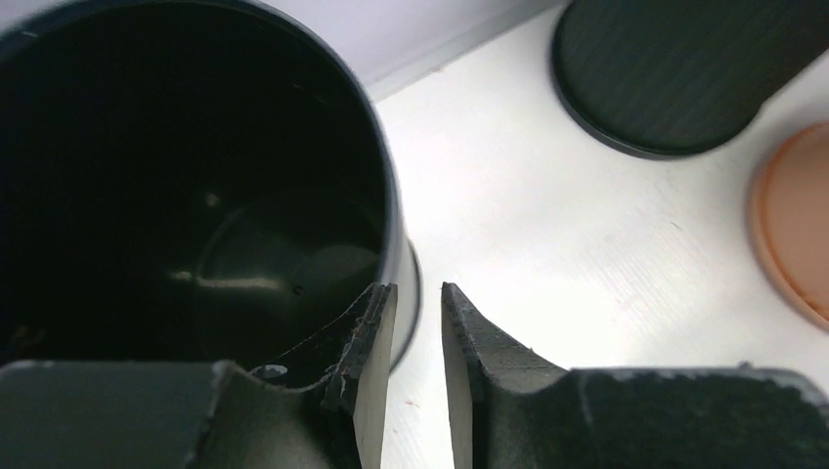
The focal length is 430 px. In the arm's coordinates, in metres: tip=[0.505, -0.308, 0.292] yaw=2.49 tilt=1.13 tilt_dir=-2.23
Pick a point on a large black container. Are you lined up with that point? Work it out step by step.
Large black container: at (672, 67)
Spot straight below the gripper: (417, 326)
Gap right in the picture ≈ 0.208 m
Gap up in the picture ≈ 0.204 m
Picture right, in the arm's axes = (cos(yaw), sin(yaw)) = (cos(2.49), sin(2.49)) = (-0.795, 0.606)
Picture up, in the arm's axes = (-sin(yaw), cos(yaw)) = (-0.606, -0.795)
Move = gap right · picture right + gap up · picture up = 0.208 · (-0.795, 0.606) + 0.204 · (-0.606, -0.795) = (-0.289, -0.036) m
New position = tip + move = (0.505, -0.308) + (-0.289, -0.036) = (0.216, -0.344) m
Length of the move = √((-0.289)² + (-0.036)²) = 0.291 m
Lined up (within 0.02 m)? 0.291 ≥ 0.02, so no
